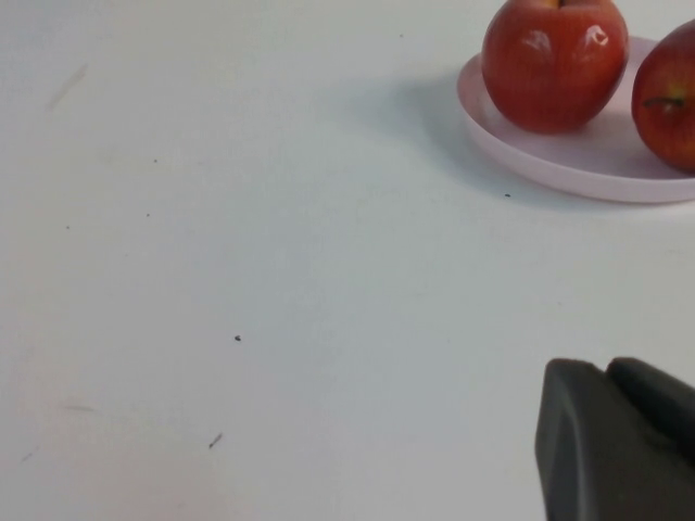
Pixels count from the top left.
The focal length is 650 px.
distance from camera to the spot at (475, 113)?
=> approximately 400 millimetres
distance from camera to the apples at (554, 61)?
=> approximately 348 millimetres
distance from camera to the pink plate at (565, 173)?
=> approximately 338 millimetres
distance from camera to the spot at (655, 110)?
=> approximately 339 millimetres
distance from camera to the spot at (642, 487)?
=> approximately 75 millimetres
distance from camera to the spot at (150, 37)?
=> approximately 531 millimetres
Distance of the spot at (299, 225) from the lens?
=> approximately 341 millimetres
